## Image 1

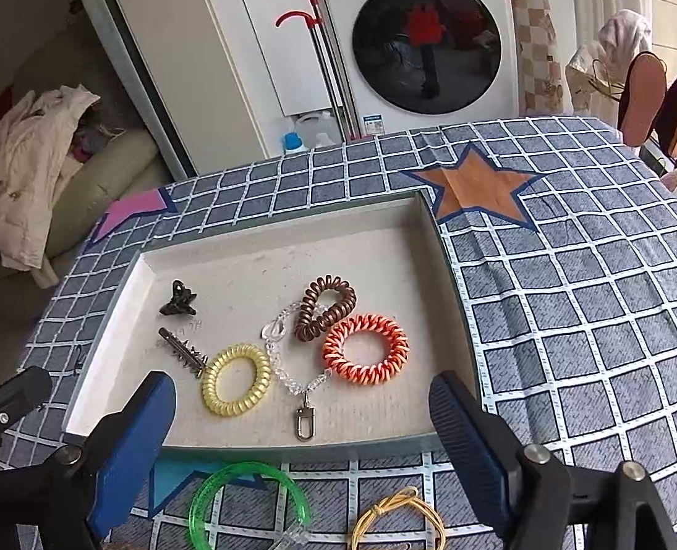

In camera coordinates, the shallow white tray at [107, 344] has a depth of 290mm.
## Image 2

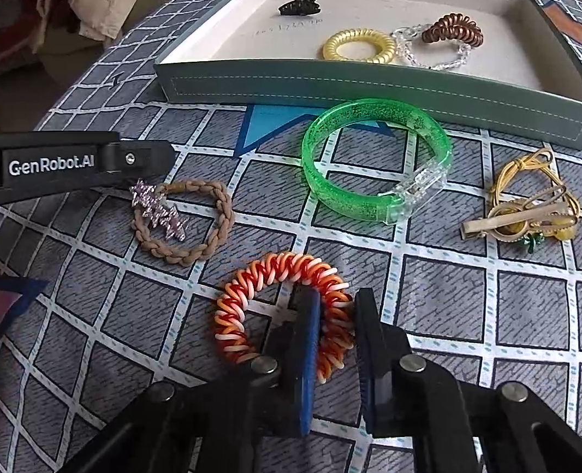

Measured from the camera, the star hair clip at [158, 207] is 170mm away.
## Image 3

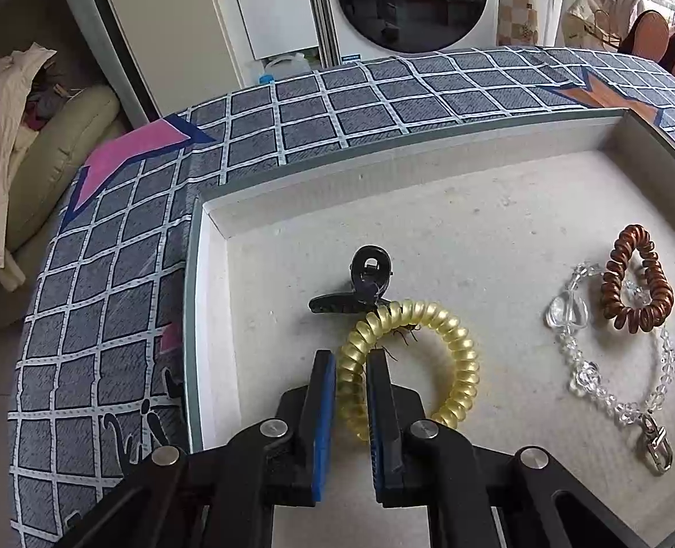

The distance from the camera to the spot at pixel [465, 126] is 172mm.
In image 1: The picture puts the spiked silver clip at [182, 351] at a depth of 280mm.
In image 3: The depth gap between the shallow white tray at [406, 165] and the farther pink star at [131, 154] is 107mm.
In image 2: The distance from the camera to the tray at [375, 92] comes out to 168mm.
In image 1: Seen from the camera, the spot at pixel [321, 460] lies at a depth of 201mm.
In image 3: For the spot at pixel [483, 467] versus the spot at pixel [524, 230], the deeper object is the spot at pixel [524, 230].
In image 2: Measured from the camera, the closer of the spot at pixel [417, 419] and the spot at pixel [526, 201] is the spot at pixel [417, 419].
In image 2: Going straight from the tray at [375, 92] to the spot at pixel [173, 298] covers 148mm.
